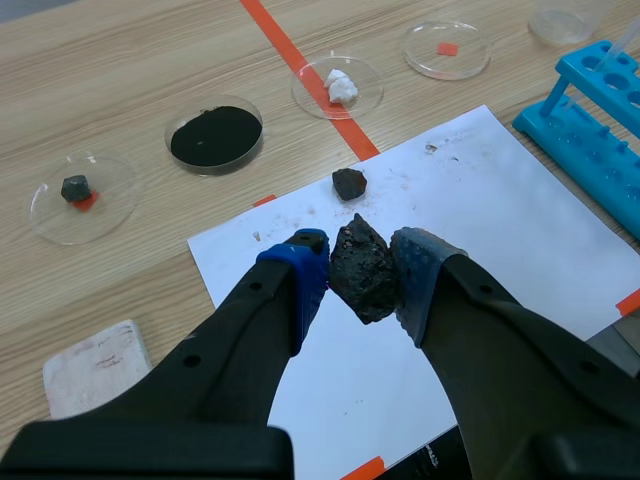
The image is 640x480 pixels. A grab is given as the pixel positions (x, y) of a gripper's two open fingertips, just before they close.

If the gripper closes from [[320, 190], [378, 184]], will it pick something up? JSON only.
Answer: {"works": true}

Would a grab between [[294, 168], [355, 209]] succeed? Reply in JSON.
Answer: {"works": false, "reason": "slips"}

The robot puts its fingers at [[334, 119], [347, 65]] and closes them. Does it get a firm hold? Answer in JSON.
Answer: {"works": true}

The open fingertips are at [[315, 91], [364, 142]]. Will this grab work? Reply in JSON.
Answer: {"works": false, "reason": "slips"}

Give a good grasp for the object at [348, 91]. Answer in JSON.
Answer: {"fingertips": [[319, 67], [363, 115]]}

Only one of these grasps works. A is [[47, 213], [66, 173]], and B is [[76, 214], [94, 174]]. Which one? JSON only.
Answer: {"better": "B", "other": "misses"}

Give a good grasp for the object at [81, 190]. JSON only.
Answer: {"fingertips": [[57, 210], [103, 178]]}

